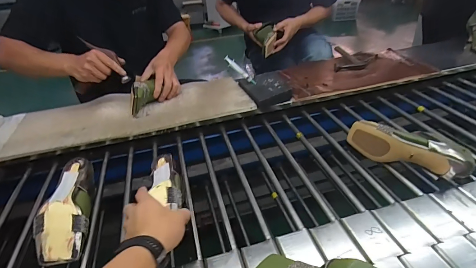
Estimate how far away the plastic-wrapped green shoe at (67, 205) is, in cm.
57.7
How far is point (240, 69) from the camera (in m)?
0.88
